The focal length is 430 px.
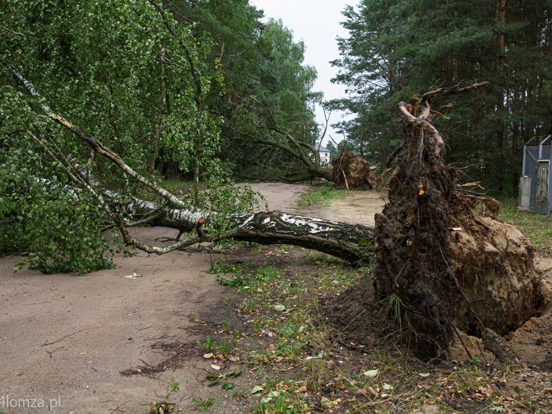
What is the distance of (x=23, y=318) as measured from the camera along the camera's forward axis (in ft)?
12.7

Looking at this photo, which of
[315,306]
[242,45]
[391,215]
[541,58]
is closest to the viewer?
[391,215]

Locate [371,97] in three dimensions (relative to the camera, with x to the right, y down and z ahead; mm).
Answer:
(5759, -6658, 26158)

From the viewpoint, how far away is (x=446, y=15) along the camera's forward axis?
16.2 metres

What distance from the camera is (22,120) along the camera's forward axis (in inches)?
185

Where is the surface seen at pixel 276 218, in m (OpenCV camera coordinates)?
(0.01, 0.17, 6.05)

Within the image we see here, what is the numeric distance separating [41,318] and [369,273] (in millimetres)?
2977

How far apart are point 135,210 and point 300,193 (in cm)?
1021

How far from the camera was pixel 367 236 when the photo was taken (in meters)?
5.65

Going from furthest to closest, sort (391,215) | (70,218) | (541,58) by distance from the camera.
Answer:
(541,58) → (70,218) → (391,215)

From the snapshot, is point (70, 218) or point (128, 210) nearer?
point (70, 218)

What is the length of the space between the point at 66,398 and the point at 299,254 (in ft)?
14.6

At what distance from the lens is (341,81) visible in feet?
91.7

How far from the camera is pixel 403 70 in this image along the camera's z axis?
2136 cm

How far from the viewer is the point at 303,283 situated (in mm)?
5130

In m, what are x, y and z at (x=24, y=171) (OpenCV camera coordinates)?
(-2.71, -0.38, 4.69)

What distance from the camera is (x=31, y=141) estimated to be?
16.8 feet

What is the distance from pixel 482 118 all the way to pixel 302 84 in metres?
23.6

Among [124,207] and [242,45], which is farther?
[242,45]

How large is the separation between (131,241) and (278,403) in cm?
327

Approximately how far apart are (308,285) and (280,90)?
3267 cm

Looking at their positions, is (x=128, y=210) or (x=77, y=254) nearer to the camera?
(x=77, y=254)

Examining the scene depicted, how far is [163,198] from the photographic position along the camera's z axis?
22.0 feet
